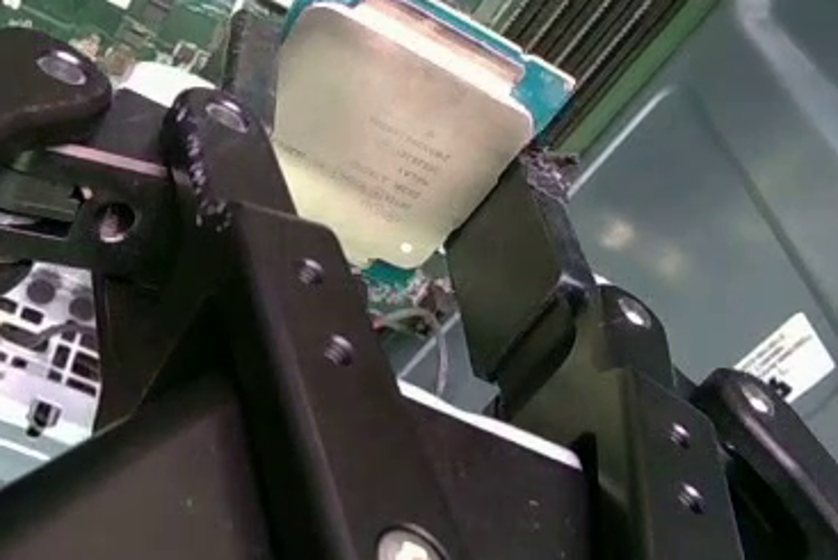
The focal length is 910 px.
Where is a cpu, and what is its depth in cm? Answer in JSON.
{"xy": [398, 117], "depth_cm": 14.4}
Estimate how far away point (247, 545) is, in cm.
6.5
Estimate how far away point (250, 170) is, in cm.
10.2
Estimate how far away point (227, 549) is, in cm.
6.4
